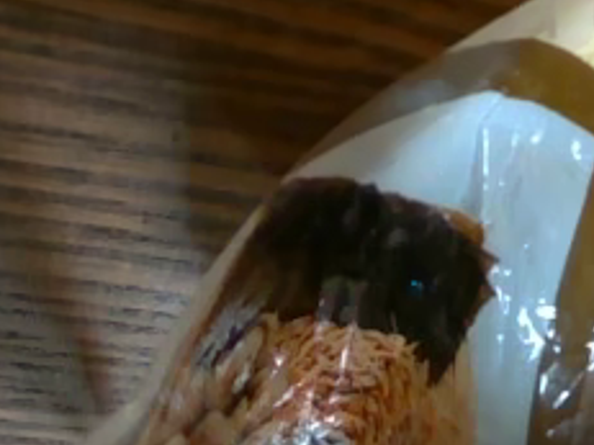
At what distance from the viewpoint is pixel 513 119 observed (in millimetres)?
73

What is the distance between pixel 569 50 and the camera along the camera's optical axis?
0.076 meters

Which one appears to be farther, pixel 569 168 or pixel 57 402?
pixel 57 402

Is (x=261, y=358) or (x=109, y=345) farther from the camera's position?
(x=109, y=345)

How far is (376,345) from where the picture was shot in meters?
0.065

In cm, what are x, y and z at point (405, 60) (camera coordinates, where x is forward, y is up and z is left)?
(8.4, 1.6, -1.1)

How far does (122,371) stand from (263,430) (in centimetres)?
4.5

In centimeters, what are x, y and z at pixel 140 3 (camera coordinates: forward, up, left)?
(8.3, 2.1, 1.5)

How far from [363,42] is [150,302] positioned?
39 millimetres

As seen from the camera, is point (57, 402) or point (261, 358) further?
point (57, 402)

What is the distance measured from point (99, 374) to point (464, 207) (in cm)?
5.5

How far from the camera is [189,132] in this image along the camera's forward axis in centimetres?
8.9

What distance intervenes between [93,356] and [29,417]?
0.043 feet

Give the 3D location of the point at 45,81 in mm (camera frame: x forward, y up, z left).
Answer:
(88, 14, 24)

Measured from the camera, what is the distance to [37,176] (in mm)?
93

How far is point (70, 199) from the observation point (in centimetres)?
9.4

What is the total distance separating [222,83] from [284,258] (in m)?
0.026

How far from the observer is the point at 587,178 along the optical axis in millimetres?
74

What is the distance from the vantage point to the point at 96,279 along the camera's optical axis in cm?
9.9

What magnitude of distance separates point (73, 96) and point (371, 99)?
0.030 metres

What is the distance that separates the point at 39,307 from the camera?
0.332 feet
